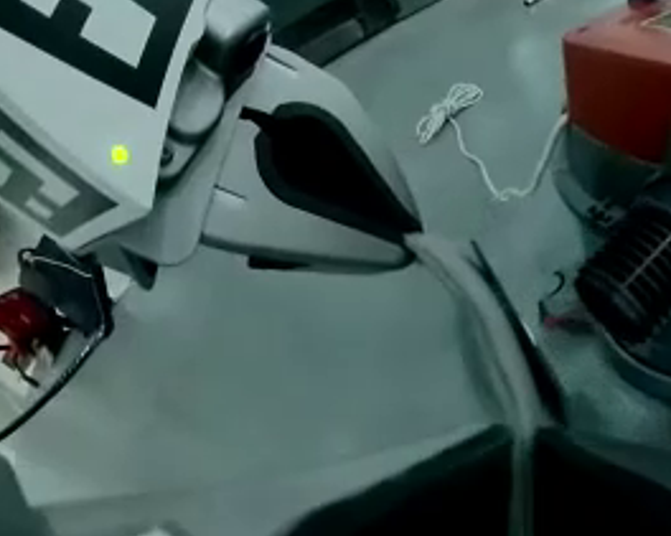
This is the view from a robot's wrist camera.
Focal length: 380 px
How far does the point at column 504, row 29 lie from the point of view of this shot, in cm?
About 138.2 centimeters.
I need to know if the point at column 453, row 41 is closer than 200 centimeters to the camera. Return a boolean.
true
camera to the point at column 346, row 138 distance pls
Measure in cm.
17.9 centimeters or so.
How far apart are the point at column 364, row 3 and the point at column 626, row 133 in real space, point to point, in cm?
About 255.6 centimeters.
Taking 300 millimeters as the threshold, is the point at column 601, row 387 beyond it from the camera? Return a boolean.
true
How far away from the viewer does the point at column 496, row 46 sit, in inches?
It's roughly 50.5 inches from the lens.
